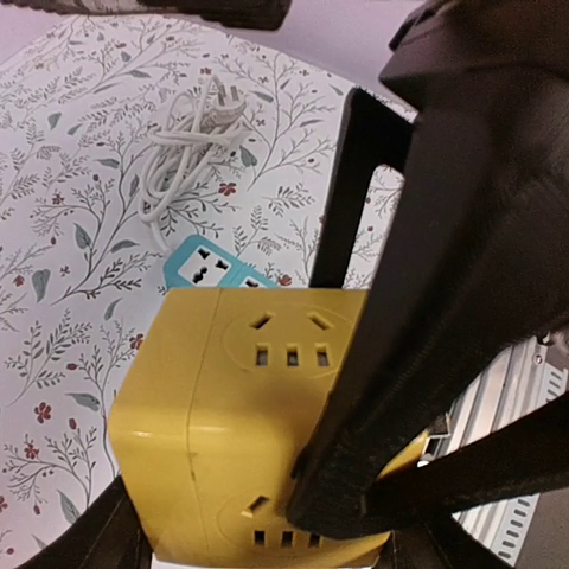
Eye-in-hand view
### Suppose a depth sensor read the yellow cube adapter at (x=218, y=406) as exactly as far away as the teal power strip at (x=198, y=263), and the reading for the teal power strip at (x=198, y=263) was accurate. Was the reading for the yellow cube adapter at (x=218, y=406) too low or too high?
too high

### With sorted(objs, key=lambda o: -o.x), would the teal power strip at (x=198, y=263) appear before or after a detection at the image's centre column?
after

